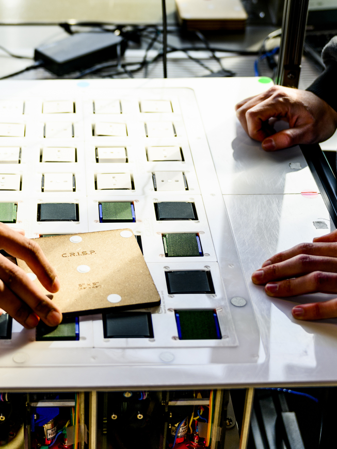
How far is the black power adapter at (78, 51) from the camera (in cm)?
178.8
